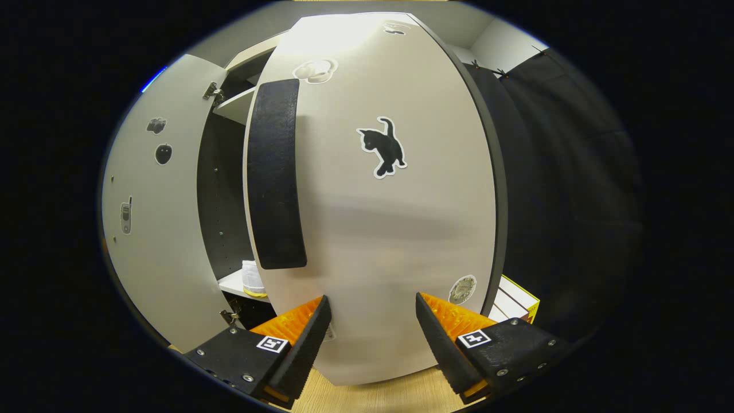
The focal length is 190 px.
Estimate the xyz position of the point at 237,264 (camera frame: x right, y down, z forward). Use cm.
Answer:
(-32.0, 14.8, 34.7)

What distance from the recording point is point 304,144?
15.2 centimetres

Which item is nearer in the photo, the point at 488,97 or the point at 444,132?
the point at 444,132

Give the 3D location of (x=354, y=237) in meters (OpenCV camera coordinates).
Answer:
(-0.012, 0.027, 0.162)

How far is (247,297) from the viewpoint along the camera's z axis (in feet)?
0.797

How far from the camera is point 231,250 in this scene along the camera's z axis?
336 millimetres

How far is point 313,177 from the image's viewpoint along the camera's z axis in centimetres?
15.5

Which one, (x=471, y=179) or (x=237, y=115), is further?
(x=237, y=115)

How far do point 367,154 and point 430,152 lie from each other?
0.206 feet

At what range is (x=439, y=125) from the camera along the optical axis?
16.2 centimetres

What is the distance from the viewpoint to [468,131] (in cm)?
16.4

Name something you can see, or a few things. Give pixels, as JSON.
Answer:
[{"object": "black handle", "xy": [274, 172]}, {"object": "yellow-and-white box", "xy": [516, 302]}]

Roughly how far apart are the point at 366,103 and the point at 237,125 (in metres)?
0.435

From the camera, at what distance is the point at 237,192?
15.05 inches

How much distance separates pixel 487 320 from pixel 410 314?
110mm

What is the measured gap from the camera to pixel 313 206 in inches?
6.18

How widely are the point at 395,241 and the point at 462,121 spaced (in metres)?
0.168

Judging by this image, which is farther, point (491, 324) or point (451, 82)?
point (451, 82)
